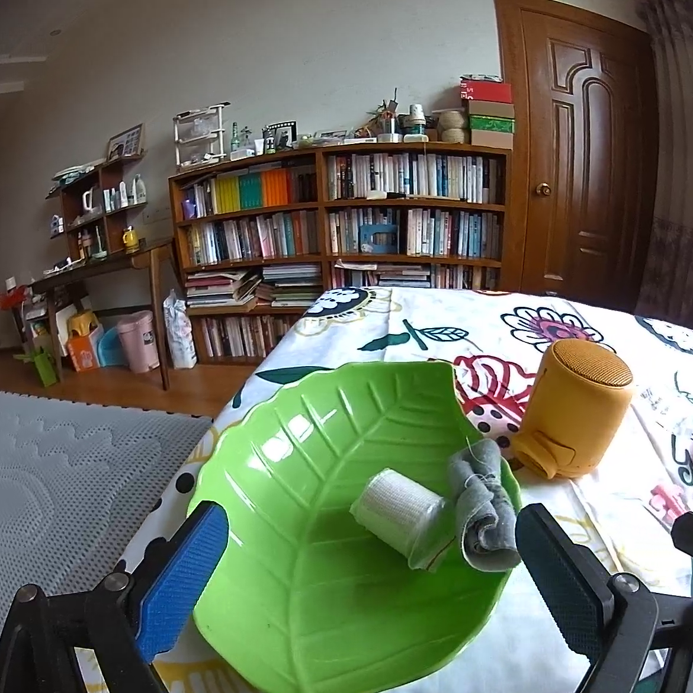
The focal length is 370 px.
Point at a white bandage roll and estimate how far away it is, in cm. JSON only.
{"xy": [397, 507], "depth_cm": 17.8}
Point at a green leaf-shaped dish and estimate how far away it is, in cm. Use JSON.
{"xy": [321, 615], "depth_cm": 15.8}
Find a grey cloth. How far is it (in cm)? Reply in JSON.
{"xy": [485, 518], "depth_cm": 14.8}
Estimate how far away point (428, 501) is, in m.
0.177
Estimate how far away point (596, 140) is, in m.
1.188
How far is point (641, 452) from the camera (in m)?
0.245
